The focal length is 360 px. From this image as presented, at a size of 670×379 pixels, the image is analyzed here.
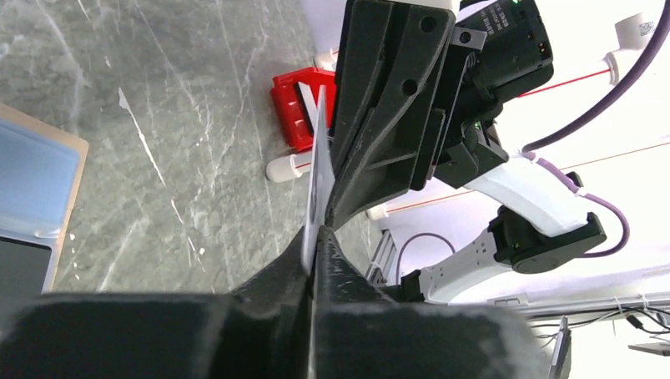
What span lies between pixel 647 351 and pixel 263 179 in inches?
38.09

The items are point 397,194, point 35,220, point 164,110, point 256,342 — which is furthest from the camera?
point 164,110

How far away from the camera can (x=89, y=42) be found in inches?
12.45

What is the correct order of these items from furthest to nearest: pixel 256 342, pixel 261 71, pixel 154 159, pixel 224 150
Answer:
pixel 261 71
pixel 224 150
pixel 154 159
pixel 256 342

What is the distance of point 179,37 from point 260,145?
0.173 m

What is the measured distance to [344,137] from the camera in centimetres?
17.4

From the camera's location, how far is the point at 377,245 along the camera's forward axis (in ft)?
2.938

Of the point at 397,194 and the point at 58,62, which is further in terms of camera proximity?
the point at 58,62

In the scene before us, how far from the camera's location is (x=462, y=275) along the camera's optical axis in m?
0.568

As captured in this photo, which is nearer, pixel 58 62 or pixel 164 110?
pixel 58 62

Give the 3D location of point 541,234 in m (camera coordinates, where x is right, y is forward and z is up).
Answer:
(0.259, 0.451, -0.057)

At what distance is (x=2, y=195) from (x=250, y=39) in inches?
17.38

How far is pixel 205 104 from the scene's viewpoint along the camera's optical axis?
0.440 metres

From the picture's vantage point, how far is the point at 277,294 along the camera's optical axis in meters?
0.078

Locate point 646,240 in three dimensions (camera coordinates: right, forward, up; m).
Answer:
(0.717, 0.825, -0.116)

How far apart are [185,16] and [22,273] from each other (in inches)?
13.90

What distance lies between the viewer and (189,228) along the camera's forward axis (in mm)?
369

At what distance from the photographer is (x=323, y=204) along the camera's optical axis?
152 mm

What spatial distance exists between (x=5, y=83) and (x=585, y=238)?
22.17 inches

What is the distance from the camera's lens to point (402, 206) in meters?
0.851

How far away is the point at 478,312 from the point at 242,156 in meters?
0.473

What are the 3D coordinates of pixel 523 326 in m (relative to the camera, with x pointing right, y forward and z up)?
(0.017, 0.033, -0.012)

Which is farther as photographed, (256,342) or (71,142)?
(71,142)
